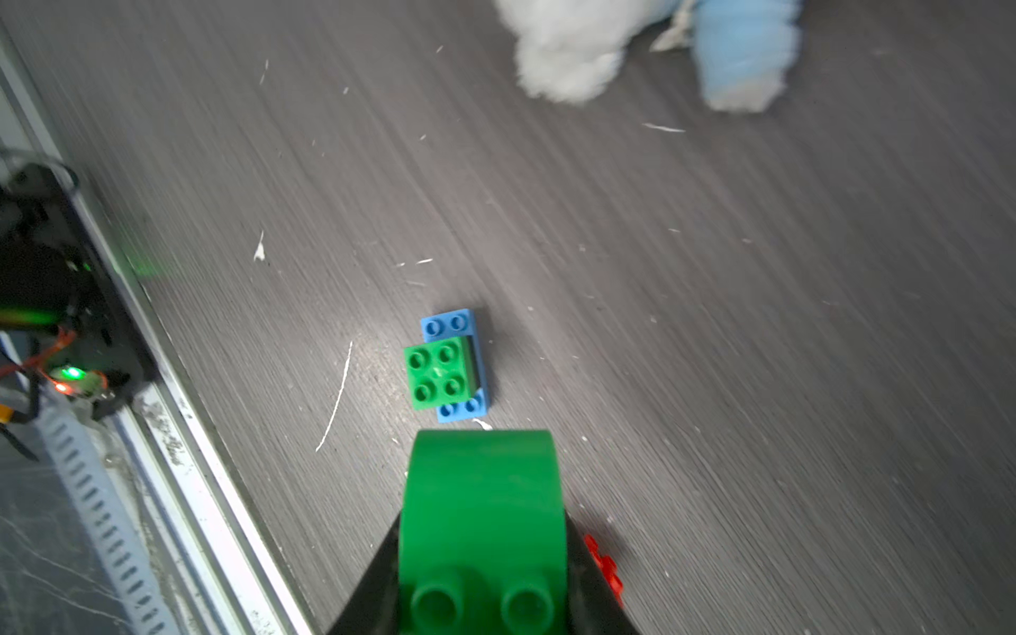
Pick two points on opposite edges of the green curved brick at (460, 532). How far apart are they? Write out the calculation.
Actual size ≈ 3.2 cm
Opposite edges: (400, 532), (565, 532)
Size in the image = 565 - 400 = 165 px
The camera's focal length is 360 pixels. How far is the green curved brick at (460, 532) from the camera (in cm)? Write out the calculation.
Depth = focal length × actual size / size in the image = 360 × 3.2 / 165 = 7.0 cm
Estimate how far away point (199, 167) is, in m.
0.280
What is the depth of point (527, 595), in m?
0.065
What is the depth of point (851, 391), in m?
0.207
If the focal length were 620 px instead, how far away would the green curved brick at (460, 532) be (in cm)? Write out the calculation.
Depth = focal length × actual size / size in the image = 620 × 3.2 / 165 = 12.0 cm
